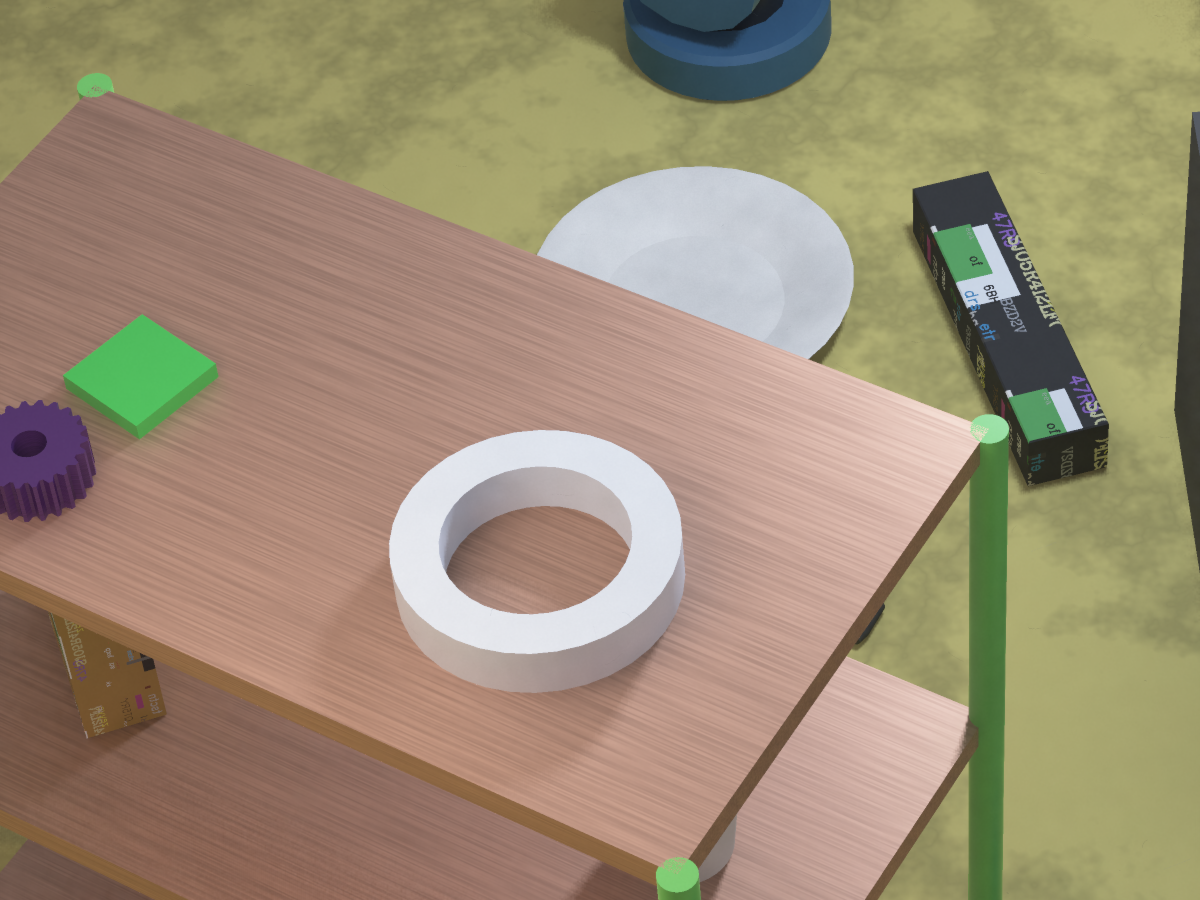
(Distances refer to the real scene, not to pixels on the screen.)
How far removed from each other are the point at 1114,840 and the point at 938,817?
0.286 ft

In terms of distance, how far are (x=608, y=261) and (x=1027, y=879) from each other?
476 millimetres

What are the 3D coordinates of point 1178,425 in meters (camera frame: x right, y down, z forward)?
(0.309, -0.013, 2.087)

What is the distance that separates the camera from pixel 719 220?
2212mm

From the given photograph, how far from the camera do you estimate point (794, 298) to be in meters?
2.170

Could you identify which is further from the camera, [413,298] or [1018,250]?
[1018,250]

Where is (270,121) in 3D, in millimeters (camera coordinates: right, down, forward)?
(-194, -194, 2305)

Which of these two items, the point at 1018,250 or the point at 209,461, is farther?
the point at 1018,250

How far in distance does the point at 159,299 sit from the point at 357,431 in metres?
0.120

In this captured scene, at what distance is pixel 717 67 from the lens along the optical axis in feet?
7.430

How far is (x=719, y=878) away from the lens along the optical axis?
65.83 inches

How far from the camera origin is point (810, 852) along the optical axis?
1678mm

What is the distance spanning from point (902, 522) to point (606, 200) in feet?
2.277

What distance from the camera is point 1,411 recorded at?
5.333ft

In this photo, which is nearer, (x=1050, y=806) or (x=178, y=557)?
(x=178, y=557)

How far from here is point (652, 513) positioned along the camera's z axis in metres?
1.531

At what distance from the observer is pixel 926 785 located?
1698 mm
